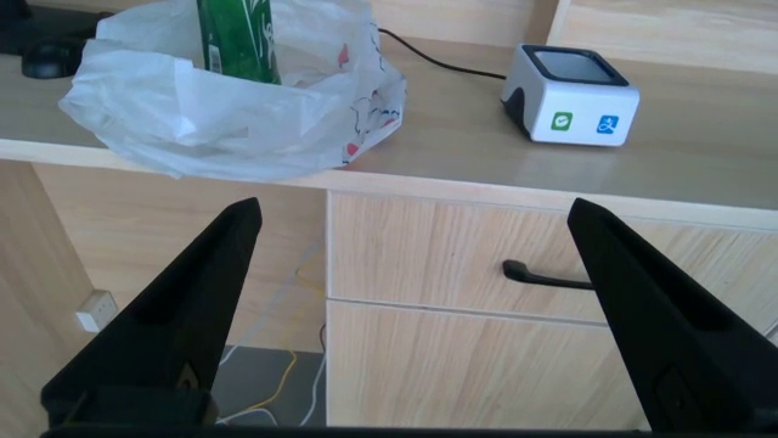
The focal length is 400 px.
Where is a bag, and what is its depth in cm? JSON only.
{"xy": [192, 122], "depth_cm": 20.3}
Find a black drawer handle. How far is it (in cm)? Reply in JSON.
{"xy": [517, 273], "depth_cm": 36.3}
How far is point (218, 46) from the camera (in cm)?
34.1
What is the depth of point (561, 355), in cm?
45.5
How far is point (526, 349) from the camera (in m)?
0.452
